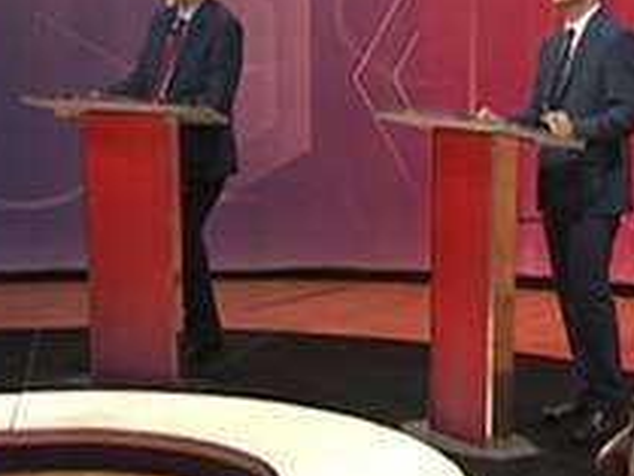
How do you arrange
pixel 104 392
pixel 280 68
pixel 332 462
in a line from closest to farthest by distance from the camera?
pixel 332 462
pixel 104 392
pixel 280 68

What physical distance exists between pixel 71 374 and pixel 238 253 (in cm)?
257

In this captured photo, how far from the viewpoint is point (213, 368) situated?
5.86 meters

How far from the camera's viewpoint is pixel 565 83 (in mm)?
4799

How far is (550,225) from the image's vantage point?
16.0 feet

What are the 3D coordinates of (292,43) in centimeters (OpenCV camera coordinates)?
(-12, -101, 810)

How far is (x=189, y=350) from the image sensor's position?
6008 mm

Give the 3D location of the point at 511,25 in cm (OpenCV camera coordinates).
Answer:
(100, -109, 783)

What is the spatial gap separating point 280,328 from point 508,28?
213 centimetres

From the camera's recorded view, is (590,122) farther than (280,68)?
No

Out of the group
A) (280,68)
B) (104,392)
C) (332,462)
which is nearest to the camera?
(332,462)

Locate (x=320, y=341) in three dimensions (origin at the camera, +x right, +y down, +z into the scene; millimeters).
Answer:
(15, 433, 6413)

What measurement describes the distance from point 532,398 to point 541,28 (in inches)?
115

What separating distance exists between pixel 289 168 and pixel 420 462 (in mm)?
4052

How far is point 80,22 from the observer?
8.03 m

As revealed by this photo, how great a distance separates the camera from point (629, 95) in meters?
4.66

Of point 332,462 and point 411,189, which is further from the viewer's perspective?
point 411,189

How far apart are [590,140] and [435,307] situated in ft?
2.30

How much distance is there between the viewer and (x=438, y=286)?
4714 mm

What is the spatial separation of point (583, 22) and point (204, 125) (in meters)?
1.60

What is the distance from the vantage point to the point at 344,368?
19.2 ft

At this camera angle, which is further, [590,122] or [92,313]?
[92,313]

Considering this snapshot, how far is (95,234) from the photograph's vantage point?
17.9ft
